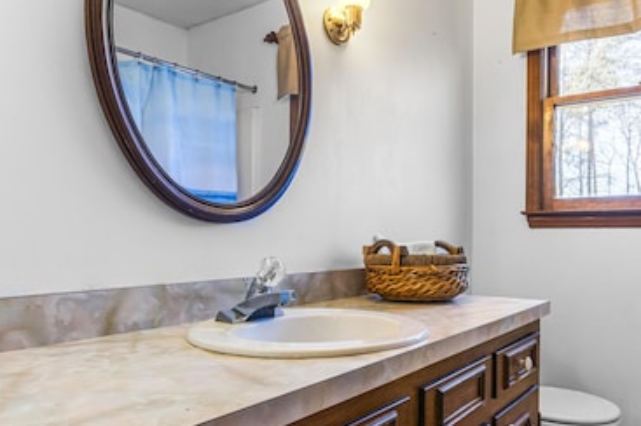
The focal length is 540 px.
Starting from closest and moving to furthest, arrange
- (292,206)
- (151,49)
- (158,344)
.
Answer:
1. (158,344)
2. (151,49)
3. (292,206)

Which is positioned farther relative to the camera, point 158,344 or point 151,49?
point 151,49

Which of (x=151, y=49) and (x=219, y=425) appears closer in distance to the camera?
(x=219, y=425)

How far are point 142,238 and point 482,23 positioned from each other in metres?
2.08

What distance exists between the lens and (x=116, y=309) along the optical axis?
1.15m

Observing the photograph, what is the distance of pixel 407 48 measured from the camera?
7.11ft

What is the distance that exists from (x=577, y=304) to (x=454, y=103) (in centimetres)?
107

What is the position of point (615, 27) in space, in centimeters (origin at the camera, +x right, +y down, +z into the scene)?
(124, -78, 219)

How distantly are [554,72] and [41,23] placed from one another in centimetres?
211

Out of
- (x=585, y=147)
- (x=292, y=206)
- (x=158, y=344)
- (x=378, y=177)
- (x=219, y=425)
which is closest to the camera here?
(x=219, y=425)

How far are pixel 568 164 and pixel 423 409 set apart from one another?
1.76 metres

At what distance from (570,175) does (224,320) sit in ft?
5.94

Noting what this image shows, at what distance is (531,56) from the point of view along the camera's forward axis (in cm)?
247

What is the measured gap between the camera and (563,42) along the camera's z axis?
2319 millimetres

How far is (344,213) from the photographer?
5.93 feet

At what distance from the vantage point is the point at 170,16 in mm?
1322

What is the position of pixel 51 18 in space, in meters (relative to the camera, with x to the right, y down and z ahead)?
(-0.50, -0.36, 1.10)

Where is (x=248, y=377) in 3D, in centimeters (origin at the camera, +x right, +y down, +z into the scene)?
(-10, 24, 77)

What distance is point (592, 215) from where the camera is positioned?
7.35 feet

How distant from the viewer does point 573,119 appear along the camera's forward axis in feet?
7.78

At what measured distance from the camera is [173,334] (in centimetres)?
115

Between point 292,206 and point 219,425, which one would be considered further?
point 292,206

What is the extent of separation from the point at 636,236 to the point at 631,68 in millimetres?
720
